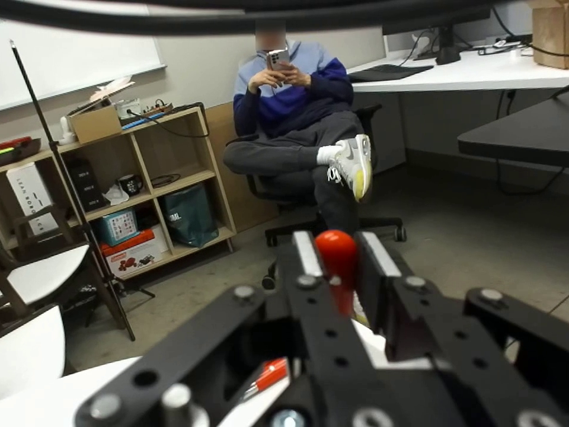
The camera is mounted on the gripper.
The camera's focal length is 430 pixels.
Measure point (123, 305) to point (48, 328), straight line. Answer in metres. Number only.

0.96

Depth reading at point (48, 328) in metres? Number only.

1.18

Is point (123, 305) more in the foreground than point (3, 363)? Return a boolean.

false

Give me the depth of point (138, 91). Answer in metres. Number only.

2.12

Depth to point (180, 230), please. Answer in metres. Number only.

2.16

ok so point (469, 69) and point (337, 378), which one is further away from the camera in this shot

point (469, 69)

